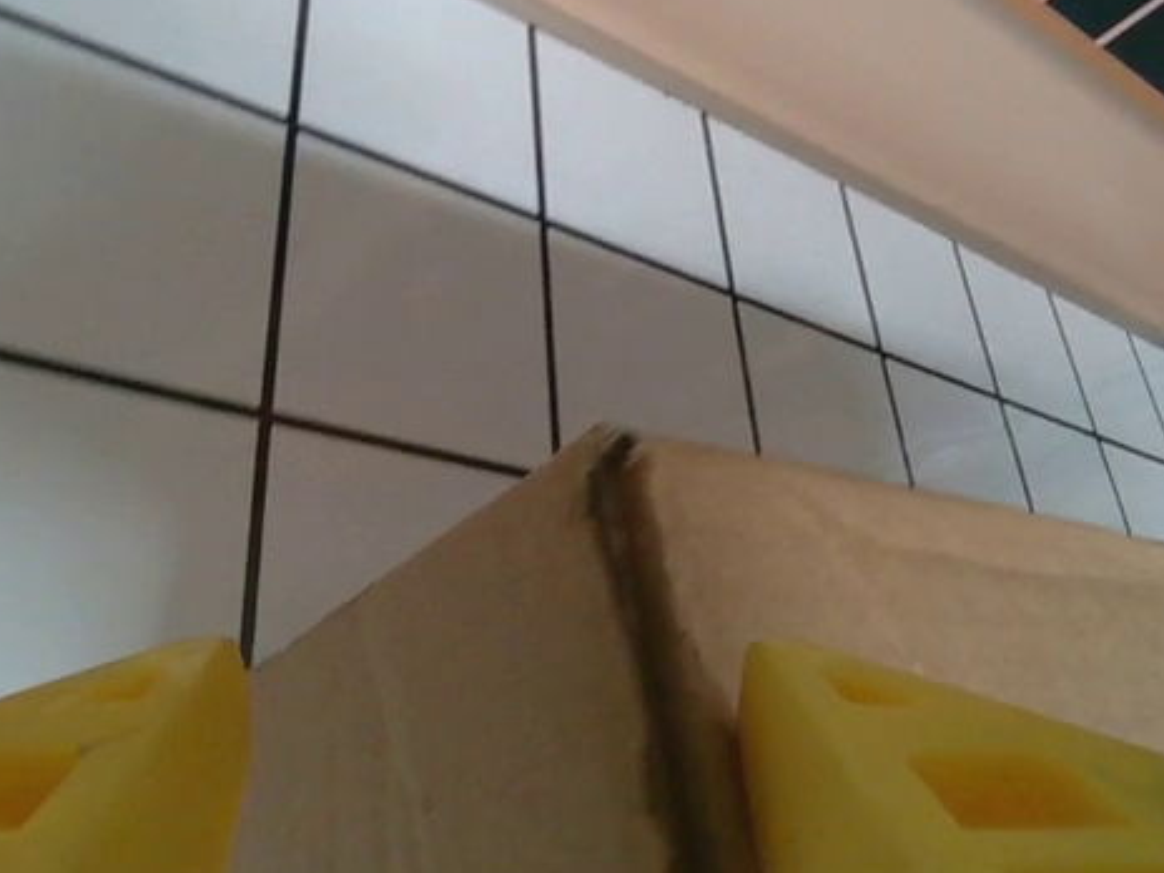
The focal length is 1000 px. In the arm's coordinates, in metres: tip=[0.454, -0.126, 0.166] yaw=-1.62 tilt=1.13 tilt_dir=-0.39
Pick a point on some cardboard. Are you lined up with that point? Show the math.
Cardboard: at (495, 741)
Where the gripper would land if lowered vertically: (49, 823)
Error right in the picture ≈ 0.012 m
Error up in the picture ≈ -0.001 m
Picture right, in the arm's axes = (cos(yaw), sin(yaw)) = (cos(-1.62), sin(-1.62)) = (-0.049, -0.999)
Picture up, in the arm's axes = (-sin(yaw), cos(yaw)) = (0.999, -0.049)
Move = error right · picture right + error up · picture up = 0.012 · (-0.049, -0.999) + (-0.001) · (0.999, -0.049) = (-0.002, -0.012) m
Target = tip + move = (0.454, -0.126) + (-0.002, -0.012) = (0.452, -0.138) m
Distance to move = √((-0.002)² + (-0.012)²) = 0.012 m
Lined up (within 0.02 m)? 0.012 < 0.02, so yes
